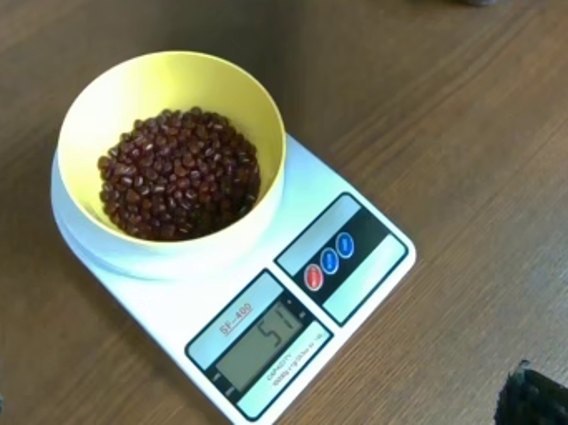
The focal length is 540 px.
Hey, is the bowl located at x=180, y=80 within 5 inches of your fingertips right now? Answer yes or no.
No.

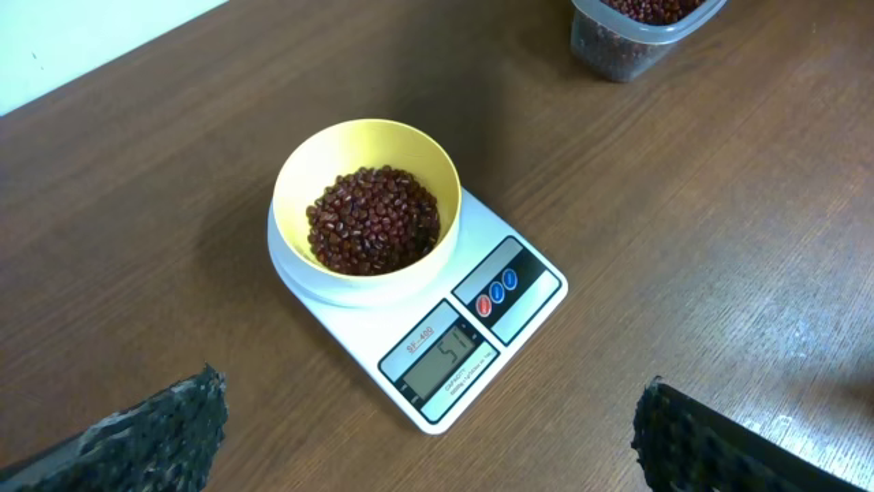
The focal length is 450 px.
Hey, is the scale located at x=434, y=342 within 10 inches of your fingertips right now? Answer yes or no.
Yes.

